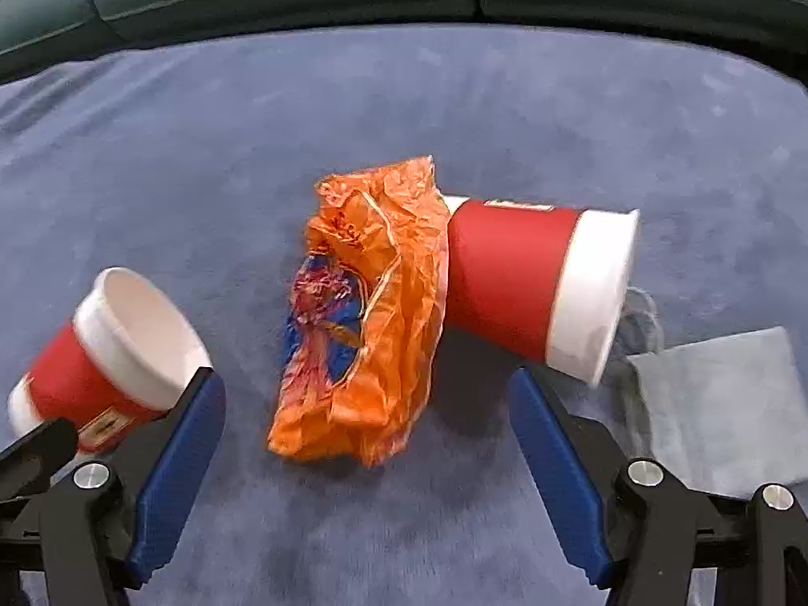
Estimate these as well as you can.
<question>What depth does the camera see the orange bag at (centimeters)? No need to be exact.</question>
<answer>approx. 18 cm</answer>
<question>what is distance between the orange bag near (370, 284) and the pale grey cloth pouch near (717, 411)
I need it in centimeters. No need to be exact.</question>
<answer>approx. 16 cm</answer>
<question>what length is the orange bag
I need it in centimeters. No need to be exact.</question>
<answer>approx. 12 cm</answer>
